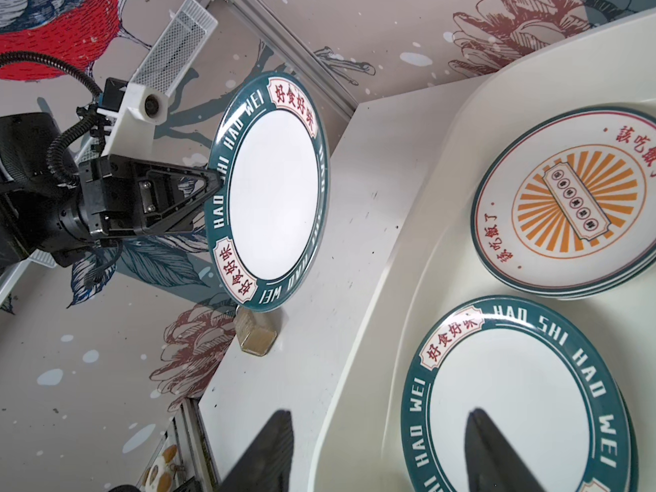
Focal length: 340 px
Can you tell how far the point at (480, 331) is from the camera?
A) 72 cm B) 110 cm C) 30 cm D) 46 cm
C
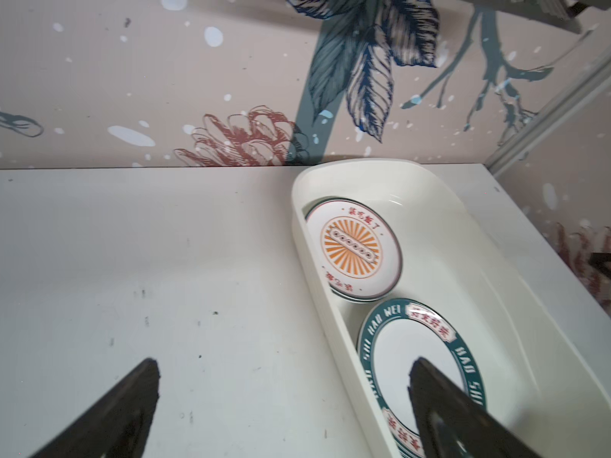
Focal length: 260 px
Can you tell how far the point at (174, 358) is from the camera?
A) 105 cm B) 30 cm C) 56 cm
B
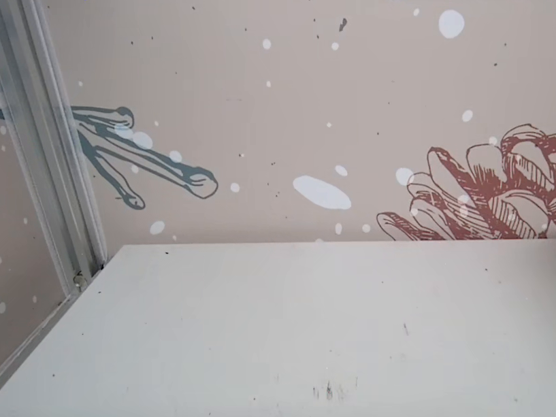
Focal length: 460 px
Can you tell how far the point at (160, 415) is from the camera?
A) 30 cm B) 59 cm
A
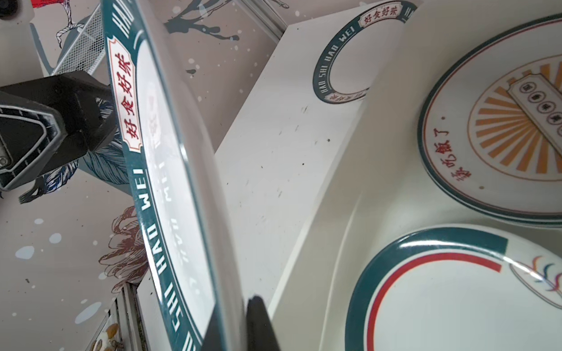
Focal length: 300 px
Can you tell how far the point at (487, 338) is from the camera?
A) 8 cm B) 14 cm C) 26 cm D) 4 cm
C
